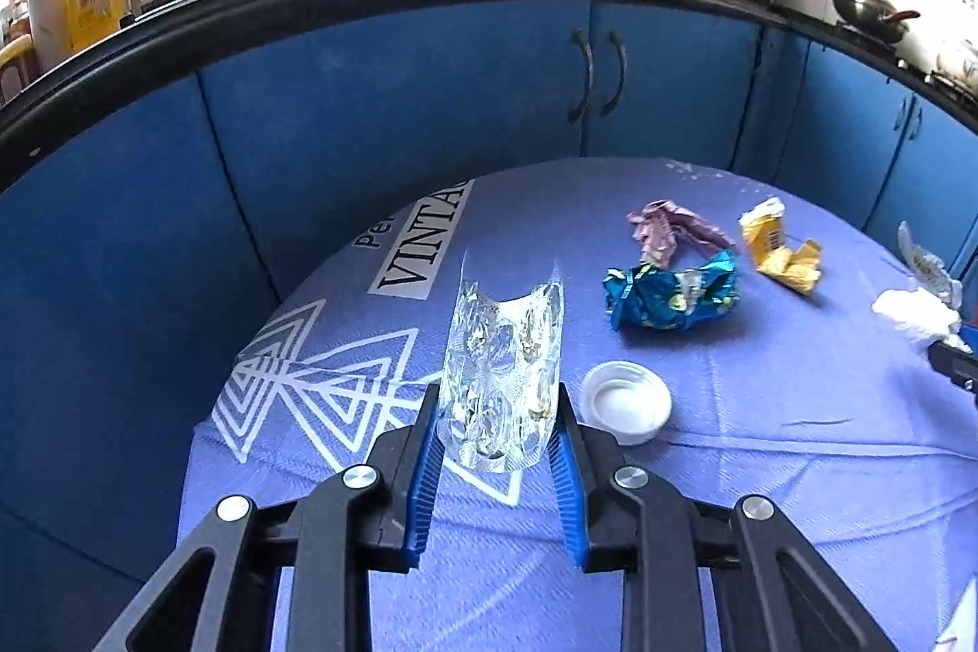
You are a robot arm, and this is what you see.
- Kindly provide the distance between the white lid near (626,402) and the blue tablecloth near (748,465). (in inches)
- 2.7 in.
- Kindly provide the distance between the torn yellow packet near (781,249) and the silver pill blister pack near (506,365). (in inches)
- 9.7 in.
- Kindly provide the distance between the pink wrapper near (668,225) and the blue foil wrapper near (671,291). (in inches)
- 2.9 in.
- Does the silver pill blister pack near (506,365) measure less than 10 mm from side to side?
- No.
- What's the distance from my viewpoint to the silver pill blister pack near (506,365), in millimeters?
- 115 mm.
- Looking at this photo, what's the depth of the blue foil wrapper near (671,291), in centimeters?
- 20.4 cm.
